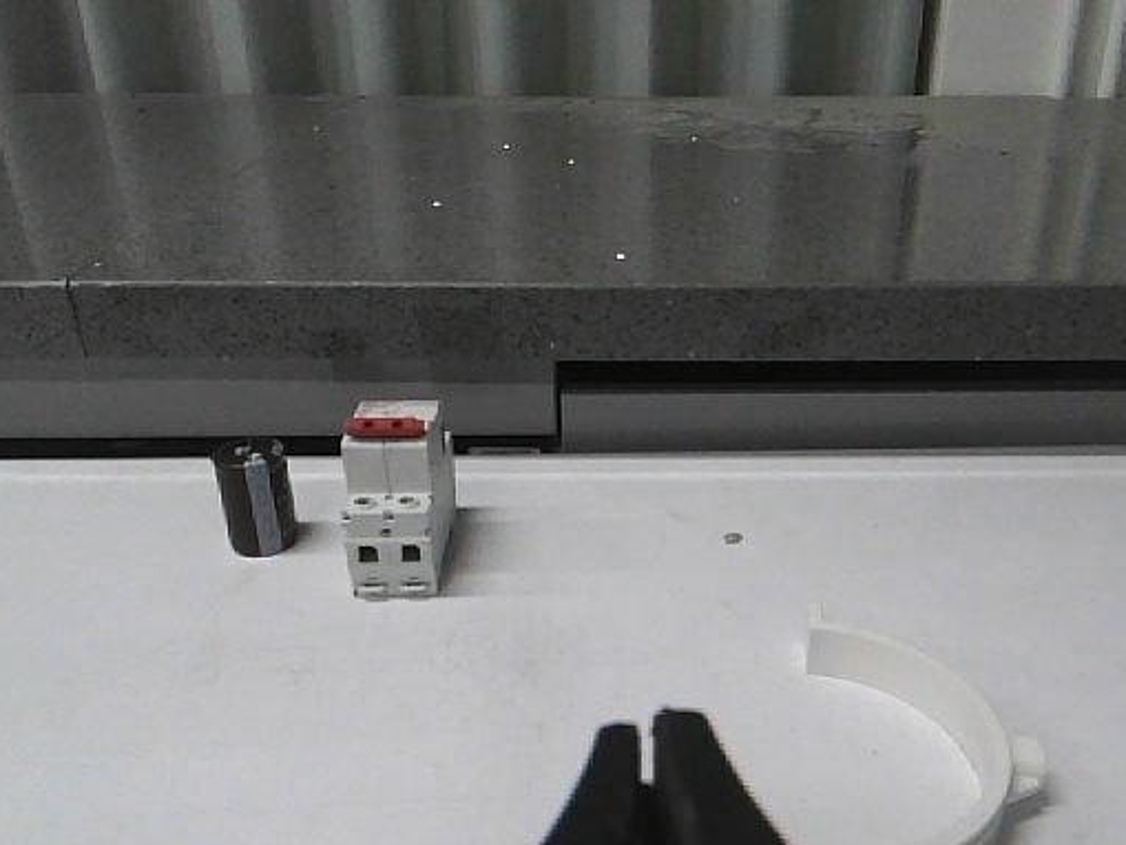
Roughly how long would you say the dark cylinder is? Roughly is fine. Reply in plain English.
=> The actual length of the dark cylinder is close to 5 centimetres.
